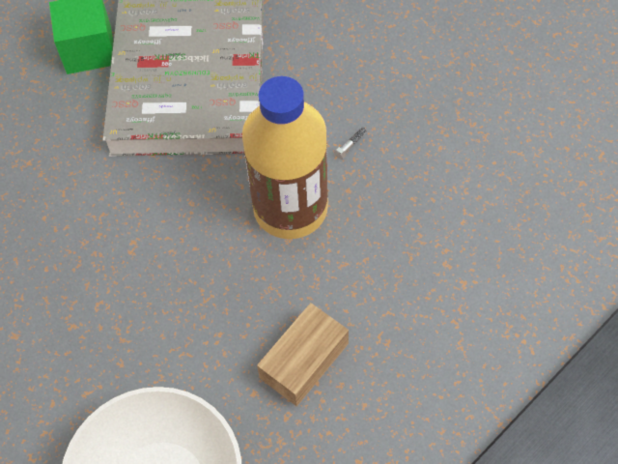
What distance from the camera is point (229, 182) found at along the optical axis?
804 mm

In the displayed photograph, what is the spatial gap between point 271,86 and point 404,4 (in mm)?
270

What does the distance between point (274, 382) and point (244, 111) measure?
0.230 metres

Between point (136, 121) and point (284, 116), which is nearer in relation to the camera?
point (284, 116)

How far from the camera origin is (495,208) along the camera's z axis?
786mm

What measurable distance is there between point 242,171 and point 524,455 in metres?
0.312

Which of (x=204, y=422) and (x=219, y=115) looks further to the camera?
(x=219, y=115)

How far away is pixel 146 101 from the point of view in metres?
0.814

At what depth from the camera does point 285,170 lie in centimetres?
68.9

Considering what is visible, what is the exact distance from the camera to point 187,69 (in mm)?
828

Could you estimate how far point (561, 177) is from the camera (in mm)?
798

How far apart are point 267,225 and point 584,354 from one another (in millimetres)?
253

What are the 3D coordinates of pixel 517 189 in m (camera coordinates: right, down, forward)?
(0.165, -0.033, 0.793)

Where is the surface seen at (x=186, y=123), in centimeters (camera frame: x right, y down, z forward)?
(-9.8, -8.7, 80.3)

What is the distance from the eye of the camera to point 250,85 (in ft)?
2.686

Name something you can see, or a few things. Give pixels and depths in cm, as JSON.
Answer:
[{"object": "bottle", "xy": [286, 160], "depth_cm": 68.3}]

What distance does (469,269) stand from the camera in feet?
2.498

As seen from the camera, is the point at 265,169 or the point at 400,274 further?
the point at 400,274
